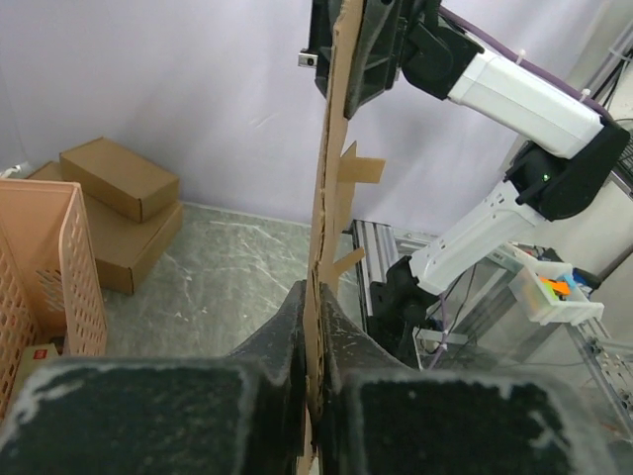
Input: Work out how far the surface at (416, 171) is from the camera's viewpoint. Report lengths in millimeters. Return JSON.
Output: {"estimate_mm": 839}
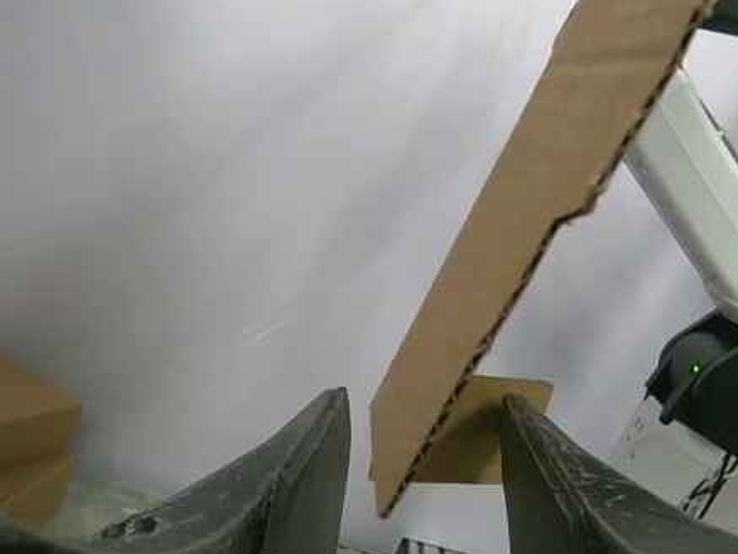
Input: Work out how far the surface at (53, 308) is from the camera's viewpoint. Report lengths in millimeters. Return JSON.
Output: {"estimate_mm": 729}
